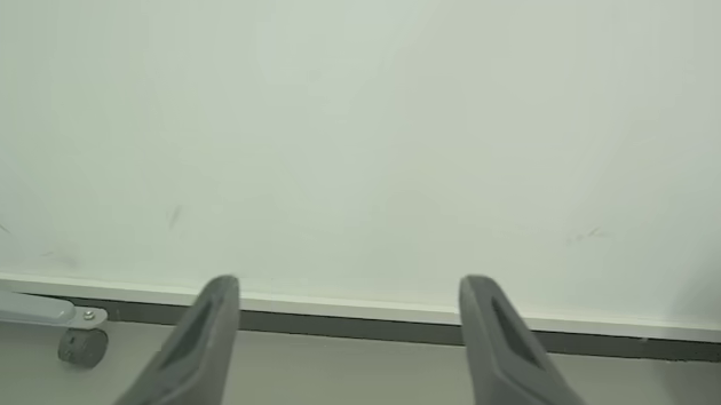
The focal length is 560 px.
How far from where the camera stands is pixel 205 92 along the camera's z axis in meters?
0.697

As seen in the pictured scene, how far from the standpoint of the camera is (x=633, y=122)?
2.338ft

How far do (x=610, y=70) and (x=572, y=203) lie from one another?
17.3 cm

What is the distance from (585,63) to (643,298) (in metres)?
0.365

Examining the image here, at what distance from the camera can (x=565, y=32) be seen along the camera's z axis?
0.672 meters

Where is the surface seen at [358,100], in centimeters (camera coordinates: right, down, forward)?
(-0.1, -12.4, 70.3)

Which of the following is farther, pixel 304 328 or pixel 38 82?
pixel 304 328

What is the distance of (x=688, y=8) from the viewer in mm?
660

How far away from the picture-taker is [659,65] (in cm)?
68.5

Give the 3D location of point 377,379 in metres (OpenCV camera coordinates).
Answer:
(0.026, 0.256, 0.779)

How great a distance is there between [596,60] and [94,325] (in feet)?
2.391

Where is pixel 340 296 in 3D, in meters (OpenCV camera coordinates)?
(-0.028, 0.142, 0.818)

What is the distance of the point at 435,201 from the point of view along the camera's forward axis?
75.8 centimetres

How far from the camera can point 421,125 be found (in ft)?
2.350

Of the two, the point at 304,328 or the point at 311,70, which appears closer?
the point at 311,70

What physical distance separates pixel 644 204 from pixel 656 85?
15.8cm

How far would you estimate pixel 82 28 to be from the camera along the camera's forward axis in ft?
2.184

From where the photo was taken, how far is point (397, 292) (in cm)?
81.5

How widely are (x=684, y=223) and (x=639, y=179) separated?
102 mm

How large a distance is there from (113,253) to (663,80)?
757mm
